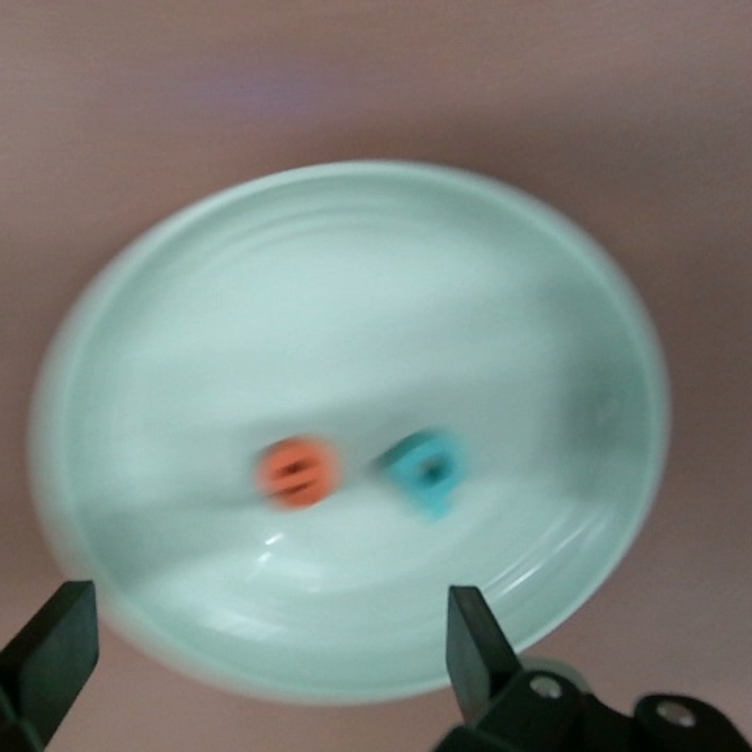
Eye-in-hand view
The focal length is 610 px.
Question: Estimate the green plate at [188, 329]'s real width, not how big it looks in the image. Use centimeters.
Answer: 21.4 centimeters

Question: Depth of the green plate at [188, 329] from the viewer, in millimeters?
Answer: 194 millimeters

